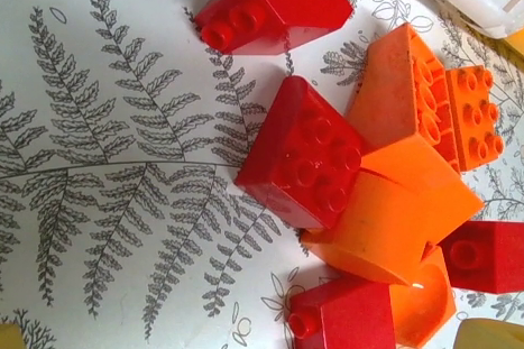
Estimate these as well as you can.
Suppose the orange block located at [479, 146] and the orange brick located at [377, 241] switched positions. On which side of the orange block located at [479, 146] would the orange brick located at [377, 241] then be, left or right? Answer: right
Hooking the orange block located at [479, 146] and towing it leftward across the picture would take it which way, toward the centre or away from the centre? Answer: toward the centre
With the camera's rightward direction counted as positive, is the sideways correction the gripper needs to line up with the orange brick located at [377, 241] positive or negative? Answer: positive
